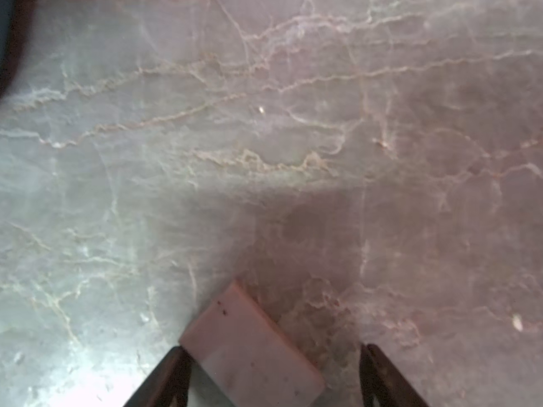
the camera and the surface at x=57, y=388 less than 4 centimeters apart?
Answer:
no
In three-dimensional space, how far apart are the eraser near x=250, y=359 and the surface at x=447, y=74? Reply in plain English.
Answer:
About 12.0 centimeters, straight-line.
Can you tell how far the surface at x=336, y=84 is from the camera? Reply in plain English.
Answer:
10.5 centimeters.
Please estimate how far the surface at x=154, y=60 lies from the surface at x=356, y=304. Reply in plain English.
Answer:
My estimate is 11.1 centimeters.
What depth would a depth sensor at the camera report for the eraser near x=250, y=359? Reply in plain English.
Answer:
Close to 9.0 centimeters.
